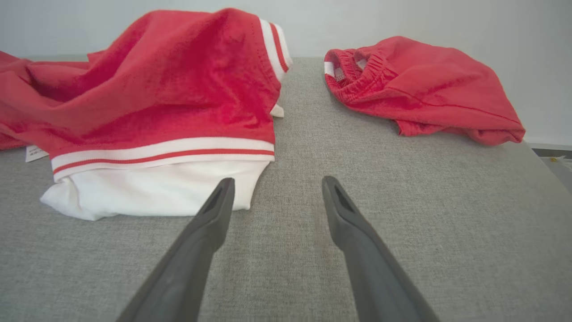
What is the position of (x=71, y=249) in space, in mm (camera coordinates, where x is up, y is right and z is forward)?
(-45, -136, 131)

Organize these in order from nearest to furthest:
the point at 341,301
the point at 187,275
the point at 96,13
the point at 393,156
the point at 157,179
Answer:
the point at 187,275, the point at 341,301, the point at 157,179, the point at 393,156, the point at 96,13

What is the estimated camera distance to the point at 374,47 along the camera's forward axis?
0.794 ft

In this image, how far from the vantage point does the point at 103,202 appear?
0.456 feet

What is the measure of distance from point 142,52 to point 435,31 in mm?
551

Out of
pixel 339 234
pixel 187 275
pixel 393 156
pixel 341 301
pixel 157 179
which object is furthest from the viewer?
pixel 393 156

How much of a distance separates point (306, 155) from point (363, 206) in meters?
0.063

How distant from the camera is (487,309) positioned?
0.414 feet

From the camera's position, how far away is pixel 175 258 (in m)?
0.067

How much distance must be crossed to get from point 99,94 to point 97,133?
3.5 cm

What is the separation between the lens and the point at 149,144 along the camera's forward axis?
0.518 ft

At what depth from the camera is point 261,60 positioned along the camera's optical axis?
0.146 m

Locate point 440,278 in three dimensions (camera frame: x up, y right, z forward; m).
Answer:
(-0.063, 0.098, 0.136)

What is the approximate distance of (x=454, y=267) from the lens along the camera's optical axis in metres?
0.140

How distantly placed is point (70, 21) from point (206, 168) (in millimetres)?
577

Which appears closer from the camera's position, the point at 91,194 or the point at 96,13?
the point at 91,194

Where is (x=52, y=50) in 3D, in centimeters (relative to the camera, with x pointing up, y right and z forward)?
(29.6, -54.3, 46.6)

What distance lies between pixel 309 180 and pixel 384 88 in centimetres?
11.1

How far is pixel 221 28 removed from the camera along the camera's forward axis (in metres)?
0.138

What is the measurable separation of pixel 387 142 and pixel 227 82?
0.151 meters

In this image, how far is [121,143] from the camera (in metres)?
0.154

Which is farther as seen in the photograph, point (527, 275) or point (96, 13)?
point (96, 13)

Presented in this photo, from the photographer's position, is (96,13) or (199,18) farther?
(96,13)
